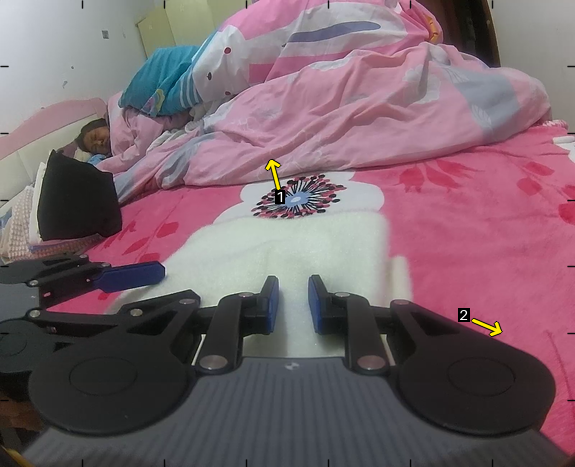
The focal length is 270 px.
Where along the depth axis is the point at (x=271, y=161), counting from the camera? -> 43.7 cm
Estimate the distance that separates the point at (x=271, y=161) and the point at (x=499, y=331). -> 39.5 cm
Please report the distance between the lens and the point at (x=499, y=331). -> 12.1 cm
